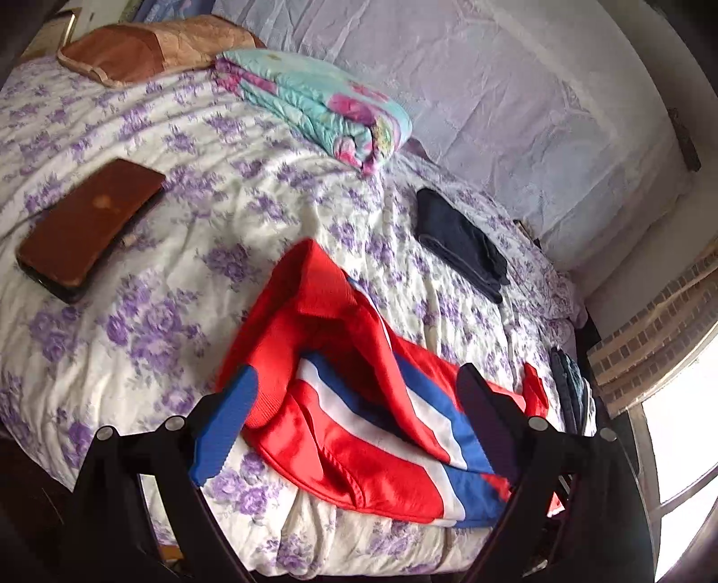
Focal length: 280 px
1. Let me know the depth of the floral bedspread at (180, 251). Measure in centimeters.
18.9 cm.
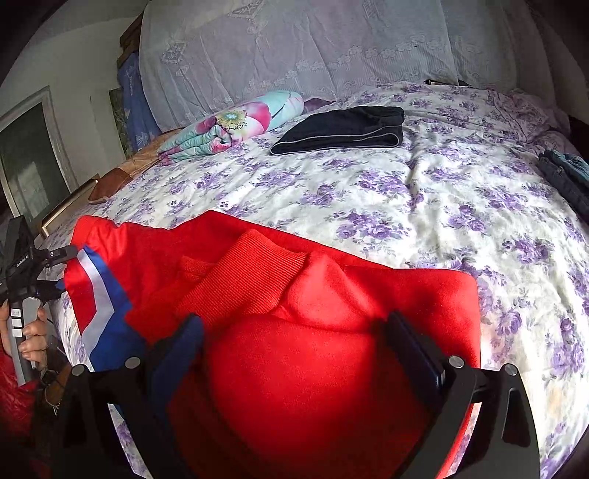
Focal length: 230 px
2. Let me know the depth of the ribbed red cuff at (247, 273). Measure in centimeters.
11.9 cm.
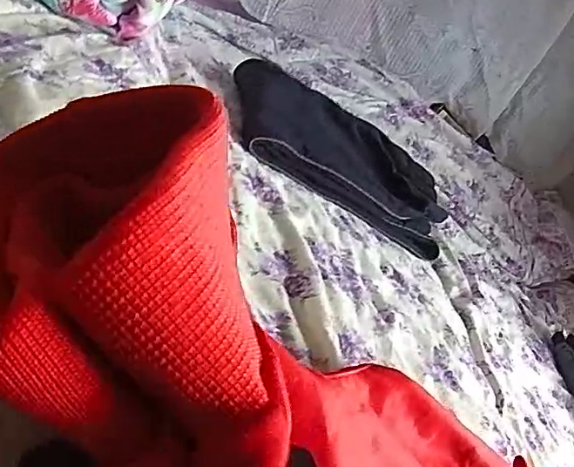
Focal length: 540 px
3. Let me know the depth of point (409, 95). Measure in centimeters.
89.7 cm.
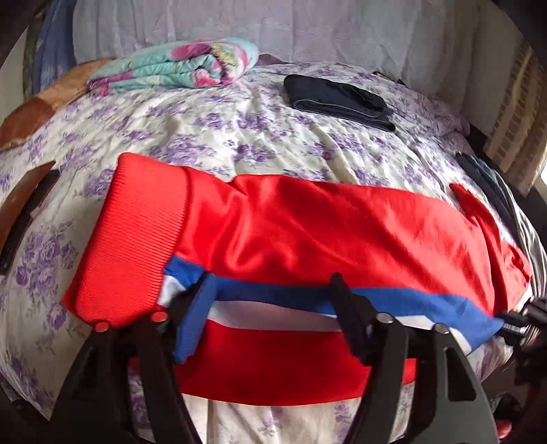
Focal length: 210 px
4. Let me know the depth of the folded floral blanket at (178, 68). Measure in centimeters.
34.5 cm.
